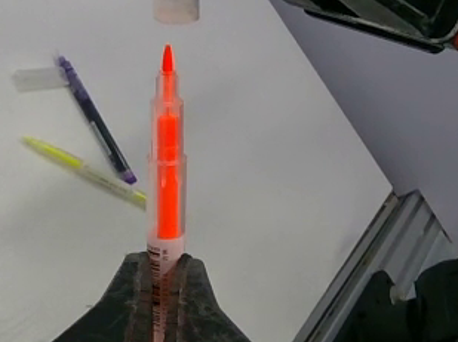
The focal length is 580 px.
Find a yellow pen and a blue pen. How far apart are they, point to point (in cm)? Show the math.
Yellow pen: pixel (70, 162), depth ~ 42.3 cm
Blue pen: pixel (76, 88), depth ~ 45.5 cm
Difference across the image ~ 6.1 cm
Depth difference = 45.5 - 42.3 = 3.2 cm
Total distance = sqrt(difference across the image**2 + depth difference**2) = sqrt(6.1**2 + 3.2**2) = 6.9 cm
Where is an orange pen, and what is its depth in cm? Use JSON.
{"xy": [169, 162], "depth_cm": 14.5}
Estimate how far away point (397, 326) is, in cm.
53.4
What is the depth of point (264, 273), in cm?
52.4
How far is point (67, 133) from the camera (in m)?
0.436
